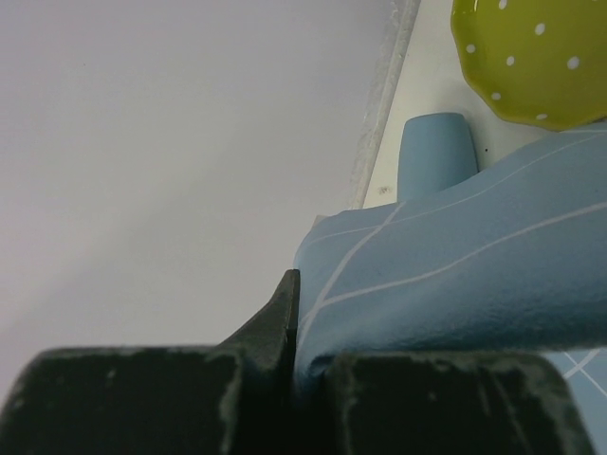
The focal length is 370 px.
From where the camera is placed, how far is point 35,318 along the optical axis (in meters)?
0.471

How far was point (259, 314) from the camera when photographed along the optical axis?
0.096 m

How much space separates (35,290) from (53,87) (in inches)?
10.31

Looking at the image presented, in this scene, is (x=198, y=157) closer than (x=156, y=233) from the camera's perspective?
Yes

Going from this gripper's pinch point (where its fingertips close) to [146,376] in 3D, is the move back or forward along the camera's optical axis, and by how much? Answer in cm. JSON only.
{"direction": "back", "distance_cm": 11.7}

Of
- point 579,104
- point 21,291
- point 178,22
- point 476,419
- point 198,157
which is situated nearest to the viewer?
point 476,419

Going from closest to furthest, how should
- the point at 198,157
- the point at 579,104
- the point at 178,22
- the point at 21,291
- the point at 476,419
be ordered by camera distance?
the point at 476,419 < the point at 579,104 < the point at 178,22 < the point at 198,157 < the point at 21,291

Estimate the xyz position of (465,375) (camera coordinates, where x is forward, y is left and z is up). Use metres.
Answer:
(0.032, -0.014, -0.013)

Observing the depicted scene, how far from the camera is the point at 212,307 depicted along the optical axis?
60.1 cm

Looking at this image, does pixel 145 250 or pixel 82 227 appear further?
pixel 145 250

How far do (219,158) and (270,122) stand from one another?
7.1 centimetres

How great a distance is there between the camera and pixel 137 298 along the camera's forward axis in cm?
52.0

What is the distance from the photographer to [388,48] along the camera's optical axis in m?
0.404

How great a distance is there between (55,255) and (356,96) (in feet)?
1.290

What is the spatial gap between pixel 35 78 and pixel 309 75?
0.246 meters

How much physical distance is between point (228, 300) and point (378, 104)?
0.380 meters

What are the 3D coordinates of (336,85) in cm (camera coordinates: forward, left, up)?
(41.3, -3.0, 15.8)

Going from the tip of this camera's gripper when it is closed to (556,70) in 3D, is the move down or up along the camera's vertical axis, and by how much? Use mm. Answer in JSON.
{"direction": "up", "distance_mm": 128}

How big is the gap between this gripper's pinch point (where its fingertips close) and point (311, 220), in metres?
0.402

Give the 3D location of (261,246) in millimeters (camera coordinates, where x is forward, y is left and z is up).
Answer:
(548, 71, -30)

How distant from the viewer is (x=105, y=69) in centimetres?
31.6

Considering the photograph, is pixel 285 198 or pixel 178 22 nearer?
pixel 178 22

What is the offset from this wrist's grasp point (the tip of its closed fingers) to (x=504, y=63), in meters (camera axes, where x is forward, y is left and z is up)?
(0.141, -0.157, 0.148)

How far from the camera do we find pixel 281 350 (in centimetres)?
7.1

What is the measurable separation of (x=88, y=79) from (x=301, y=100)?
0.671ft

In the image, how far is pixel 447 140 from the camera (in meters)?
0.322

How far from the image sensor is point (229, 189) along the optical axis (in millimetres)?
453
